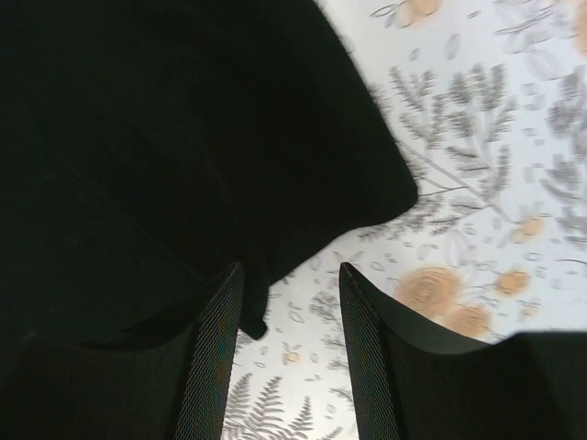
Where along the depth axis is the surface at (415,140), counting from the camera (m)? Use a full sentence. The camera sees the surface at (415,140) at a depth of 0.180 metres.
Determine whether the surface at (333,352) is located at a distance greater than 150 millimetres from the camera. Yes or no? yes
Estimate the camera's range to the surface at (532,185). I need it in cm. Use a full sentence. The z-distance from the camera to the surface at (532,185) is 19.6 centimetres.
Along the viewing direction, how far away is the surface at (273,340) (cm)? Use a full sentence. From where the picture was taken, the surface at (273,340) is about 22.4 centimetres away.
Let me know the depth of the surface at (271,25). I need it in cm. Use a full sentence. In this image, the depth of the surface at (271,25) is roughly 14.4 centimetres.
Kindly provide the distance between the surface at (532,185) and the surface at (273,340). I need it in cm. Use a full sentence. The surface at (273,340) lies at a distance from the surface at (532,185) of about 17.4 centimetres.
